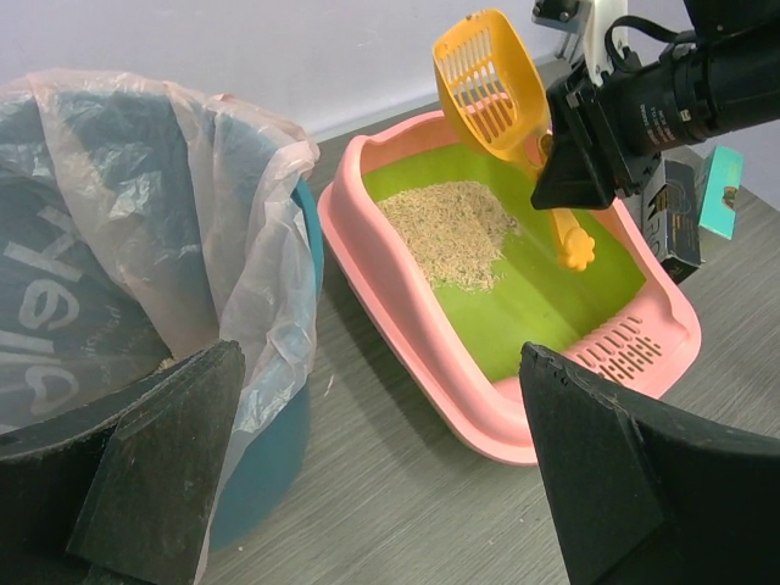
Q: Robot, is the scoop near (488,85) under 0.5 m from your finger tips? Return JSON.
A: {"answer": true}
